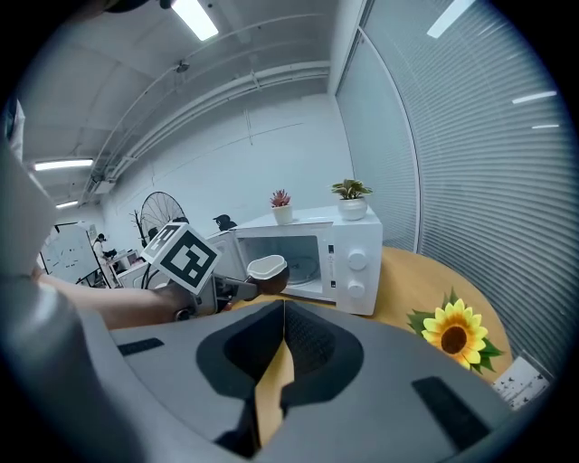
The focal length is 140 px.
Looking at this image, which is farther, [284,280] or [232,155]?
[232,155]

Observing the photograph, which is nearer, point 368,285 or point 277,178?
point 368,285

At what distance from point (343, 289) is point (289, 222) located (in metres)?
0.212

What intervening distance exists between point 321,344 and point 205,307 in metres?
0.155

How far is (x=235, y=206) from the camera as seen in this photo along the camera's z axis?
7.164 ft

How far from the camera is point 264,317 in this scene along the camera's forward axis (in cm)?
8.1

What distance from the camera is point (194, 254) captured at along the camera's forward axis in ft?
0.481

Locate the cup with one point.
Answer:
[267,269]

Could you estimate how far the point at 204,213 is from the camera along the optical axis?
2.275 meters

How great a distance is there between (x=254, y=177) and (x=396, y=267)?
2.123m

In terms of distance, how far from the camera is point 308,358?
0.068 metres

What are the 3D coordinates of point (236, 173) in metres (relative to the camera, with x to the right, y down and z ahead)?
(-0.840, -0.971, 2.059)

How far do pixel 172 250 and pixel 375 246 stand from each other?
317 mm

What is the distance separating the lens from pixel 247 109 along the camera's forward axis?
5.893 feet

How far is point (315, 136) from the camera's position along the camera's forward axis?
5.902ft

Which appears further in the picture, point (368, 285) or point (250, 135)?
point (250, 135)

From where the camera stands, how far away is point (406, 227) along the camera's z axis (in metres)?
0.847

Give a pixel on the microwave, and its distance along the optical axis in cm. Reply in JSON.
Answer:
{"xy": [348, 244], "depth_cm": 26.1}

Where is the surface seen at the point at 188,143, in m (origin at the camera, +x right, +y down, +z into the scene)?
(-1.886, -1.695, 1.985)
